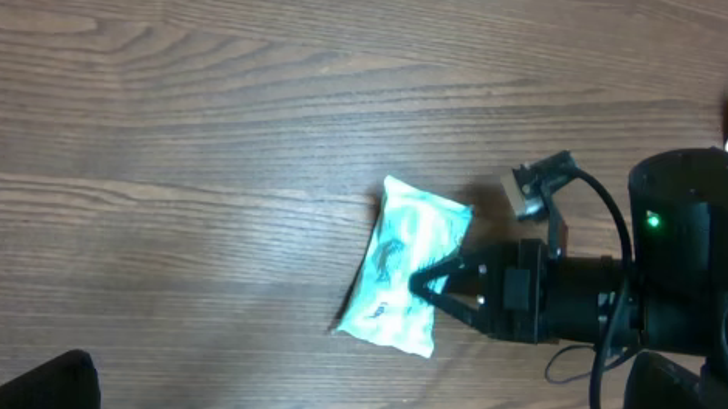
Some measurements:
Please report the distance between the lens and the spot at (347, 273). 40.2 centimetres.
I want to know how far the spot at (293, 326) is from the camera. 38.8 centimetres.
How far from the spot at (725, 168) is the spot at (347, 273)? 25.5 centimetres.
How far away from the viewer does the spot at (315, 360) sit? 39.0 centimetres.
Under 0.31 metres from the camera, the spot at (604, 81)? No.
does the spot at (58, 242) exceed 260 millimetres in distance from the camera Yes.
